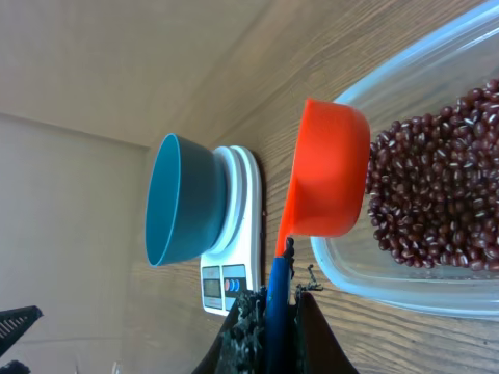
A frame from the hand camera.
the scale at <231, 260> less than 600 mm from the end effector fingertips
Yes
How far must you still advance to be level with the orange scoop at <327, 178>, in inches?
I'd say 2.0 in.
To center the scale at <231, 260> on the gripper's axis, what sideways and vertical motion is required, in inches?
It's 2.8 in left and 7.2 in down in the gripper's frame.
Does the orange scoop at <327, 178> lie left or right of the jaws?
My answer: right.
